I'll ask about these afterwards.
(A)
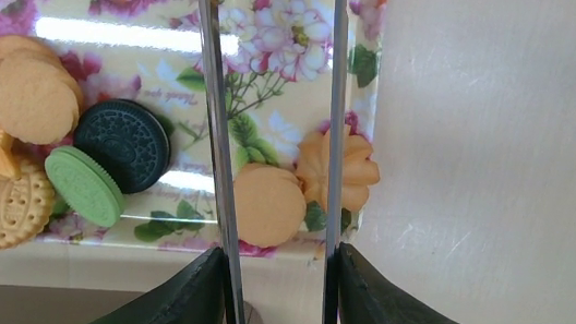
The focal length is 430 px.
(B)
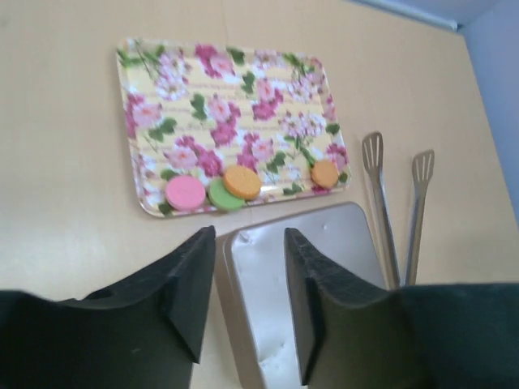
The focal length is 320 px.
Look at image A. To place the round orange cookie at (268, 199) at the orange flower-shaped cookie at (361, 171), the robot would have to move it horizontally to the right in the image.
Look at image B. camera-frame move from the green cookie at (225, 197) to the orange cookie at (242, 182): 0.7 in to the right, 0.7 in up and 0.4 in forward
